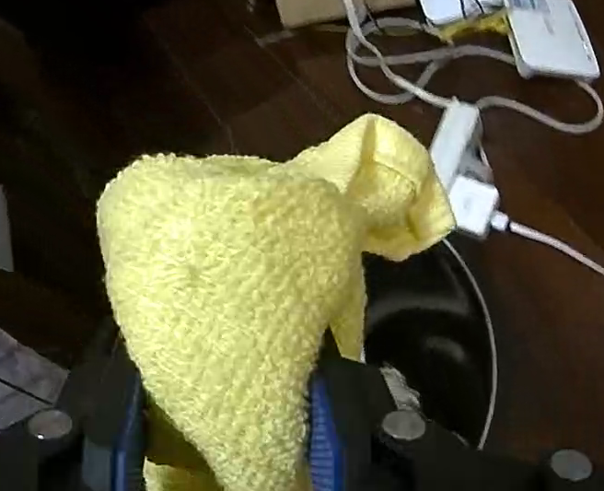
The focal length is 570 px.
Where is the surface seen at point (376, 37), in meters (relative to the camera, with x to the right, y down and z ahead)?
(0.107, -0.279, 0.730)

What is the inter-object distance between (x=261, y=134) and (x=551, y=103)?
0.364m

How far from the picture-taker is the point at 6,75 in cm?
62.2

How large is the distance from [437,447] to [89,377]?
0.061 metres

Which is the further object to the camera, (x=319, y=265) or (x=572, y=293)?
(x=572, y=293)

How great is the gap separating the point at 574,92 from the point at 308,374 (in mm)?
641

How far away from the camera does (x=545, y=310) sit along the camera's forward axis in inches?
19.86

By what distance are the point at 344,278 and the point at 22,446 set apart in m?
0.068

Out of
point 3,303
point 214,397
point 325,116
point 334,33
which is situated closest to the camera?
point 214,397

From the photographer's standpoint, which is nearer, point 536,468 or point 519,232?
point 536,468

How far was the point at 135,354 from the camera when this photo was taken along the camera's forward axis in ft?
0.331

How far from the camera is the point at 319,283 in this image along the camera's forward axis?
108 millimetres

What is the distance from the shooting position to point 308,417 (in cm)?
10.4

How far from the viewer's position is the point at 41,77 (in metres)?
0.695

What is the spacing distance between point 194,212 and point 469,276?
217 mm

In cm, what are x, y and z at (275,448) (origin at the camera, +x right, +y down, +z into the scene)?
(-0.4, 3.8, 10.0)

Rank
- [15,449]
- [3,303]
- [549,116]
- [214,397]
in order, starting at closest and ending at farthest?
[15,449]
[214,397]
[3,303]
[549,116]

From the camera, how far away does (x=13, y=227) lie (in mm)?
593

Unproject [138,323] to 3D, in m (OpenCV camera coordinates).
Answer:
(-0.029, 0.015, 0.100)

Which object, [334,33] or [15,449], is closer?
[15,449]

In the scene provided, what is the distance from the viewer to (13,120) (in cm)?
67.1

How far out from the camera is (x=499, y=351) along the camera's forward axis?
0.265 meters
